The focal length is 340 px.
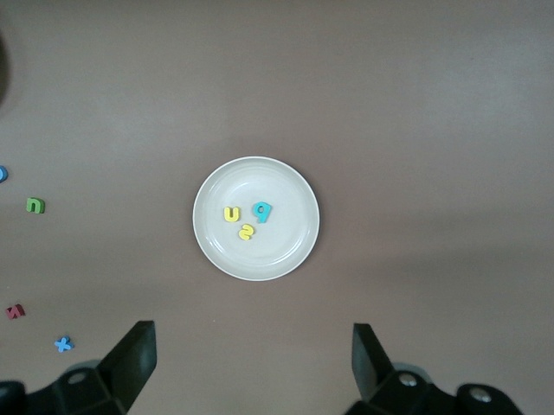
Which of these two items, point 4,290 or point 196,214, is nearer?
point 196,214

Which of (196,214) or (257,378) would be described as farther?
(257,378)

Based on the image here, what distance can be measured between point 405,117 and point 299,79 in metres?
0.172

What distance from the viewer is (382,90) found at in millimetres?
509

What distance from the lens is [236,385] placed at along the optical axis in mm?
594

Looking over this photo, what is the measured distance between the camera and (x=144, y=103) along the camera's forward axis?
53.0cm

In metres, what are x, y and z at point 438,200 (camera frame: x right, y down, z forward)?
(0.252, -0.014, 0.528)

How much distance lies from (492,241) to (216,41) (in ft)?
1.762

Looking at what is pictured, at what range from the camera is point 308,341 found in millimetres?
574

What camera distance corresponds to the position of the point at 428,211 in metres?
0.532

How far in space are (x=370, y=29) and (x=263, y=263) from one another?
0.397m

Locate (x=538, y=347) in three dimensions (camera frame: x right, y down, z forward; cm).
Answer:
(43.3, 23.2, 55.4)

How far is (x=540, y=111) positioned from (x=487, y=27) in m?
0.150

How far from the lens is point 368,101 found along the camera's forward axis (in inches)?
20.17

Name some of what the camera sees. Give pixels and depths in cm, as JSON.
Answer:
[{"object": "blue letter", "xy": [3, 173], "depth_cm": 55.2}]

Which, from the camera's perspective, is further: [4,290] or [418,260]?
[4,290]

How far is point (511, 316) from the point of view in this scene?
1.800ft

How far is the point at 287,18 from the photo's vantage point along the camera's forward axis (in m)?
0.501
